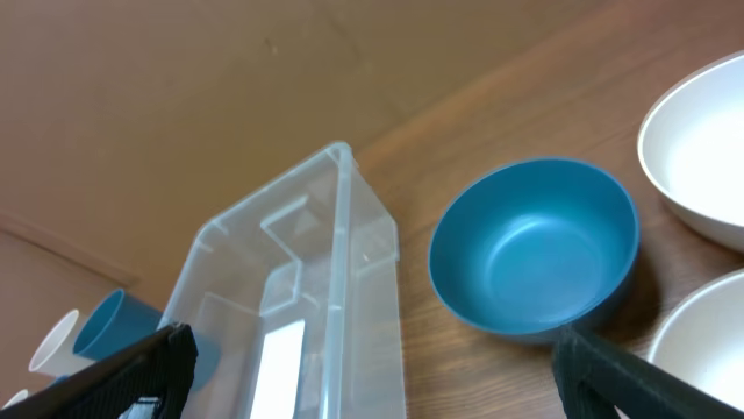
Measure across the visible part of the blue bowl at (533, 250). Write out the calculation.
True size ≈ 16.2 cm
Edge pixels: (441, 220), (629, 274)
Size in pixels = √((629 - 441)² + (274 - 220)²) = 196 px
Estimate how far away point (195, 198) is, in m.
0.809
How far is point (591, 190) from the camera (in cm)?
31.4
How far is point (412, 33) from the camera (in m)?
0.584
